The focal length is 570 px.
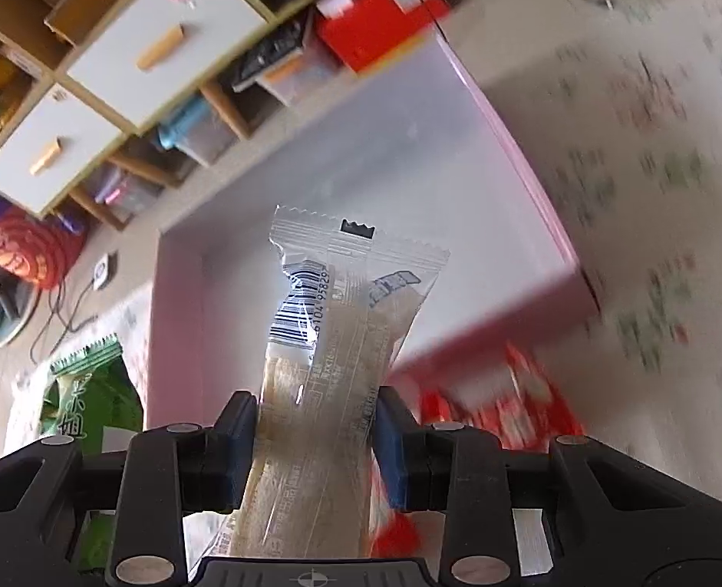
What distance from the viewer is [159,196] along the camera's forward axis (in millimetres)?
1288

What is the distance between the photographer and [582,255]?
25.7cm

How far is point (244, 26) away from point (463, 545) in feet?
3.323

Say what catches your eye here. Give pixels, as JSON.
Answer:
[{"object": "clear wrapped wafer bar", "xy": [329, 349]}]

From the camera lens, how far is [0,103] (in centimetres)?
105.4

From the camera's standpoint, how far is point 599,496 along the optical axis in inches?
2.85

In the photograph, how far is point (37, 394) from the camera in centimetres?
51.8

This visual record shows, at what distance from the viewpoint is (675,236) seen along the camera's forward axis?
231 mm

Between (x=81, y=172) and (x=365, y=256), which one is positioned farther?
(x=81, y=172)

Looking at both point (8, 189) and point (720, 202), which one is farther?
point (8, 189)

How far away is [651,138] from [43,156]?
1.183 m

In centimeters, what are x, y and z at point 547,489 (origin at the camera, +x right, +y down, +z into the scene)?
(3.1, 3.2, 8.6)

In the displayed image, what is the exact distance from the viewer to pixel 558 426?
0.680 feet

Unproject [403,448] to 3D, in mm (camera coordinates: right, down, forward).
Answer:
(8, 27, 98)

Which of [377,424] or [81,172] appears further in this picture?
[81,172]

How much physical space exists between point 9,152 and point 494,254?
1.159 meters

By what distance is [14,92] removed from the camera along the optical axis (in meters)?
1.054

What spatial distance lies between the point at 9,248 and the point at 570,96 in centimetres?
147.9
